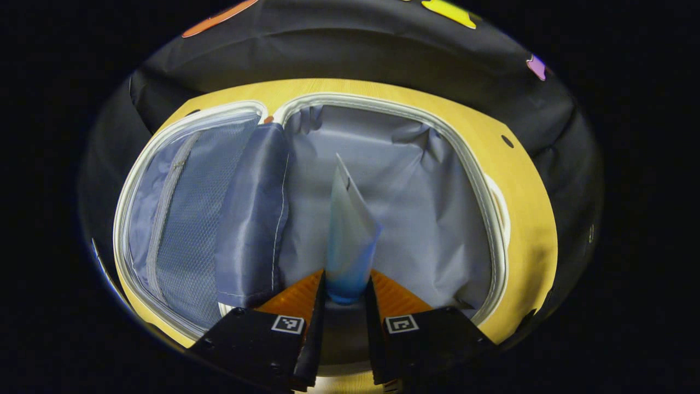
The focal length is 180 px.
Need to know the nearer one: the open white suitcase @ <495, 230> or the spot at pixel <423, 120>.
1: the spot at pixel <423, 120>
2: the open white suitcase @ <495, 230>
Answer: 2
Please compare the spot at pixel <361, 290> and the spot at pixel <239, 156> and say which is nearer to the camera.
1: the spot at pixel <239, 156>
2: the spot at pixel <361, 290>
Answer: 2
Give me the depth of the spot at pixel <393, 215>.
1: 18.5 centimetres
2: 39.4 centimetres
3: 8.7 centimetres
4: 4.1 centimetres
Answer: 1
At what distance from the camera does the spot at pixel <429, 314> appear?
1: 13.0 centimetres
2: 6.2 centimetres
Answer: 2
